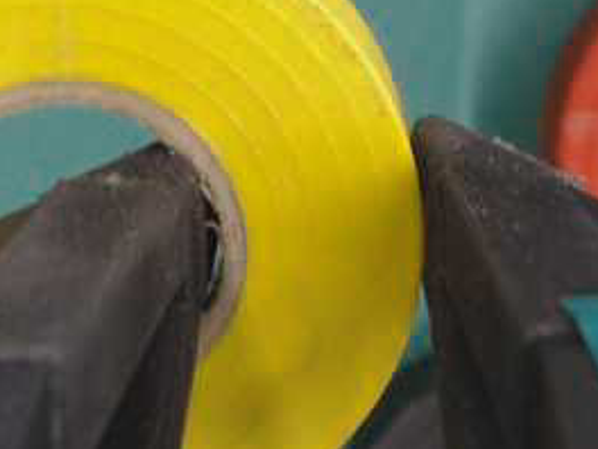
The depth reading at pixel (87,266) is 10 cm.
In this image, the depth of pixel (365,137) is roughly 14 cm.
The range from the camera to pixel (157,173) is 14 cm.
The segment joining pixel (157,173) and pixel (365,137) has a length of 2 cm.
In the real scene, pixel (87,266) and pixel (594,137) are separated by 16 cm, point to point.
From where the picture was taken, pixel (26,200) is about 27 cm away.
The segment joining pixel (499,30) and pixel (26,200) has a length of 9 cm.
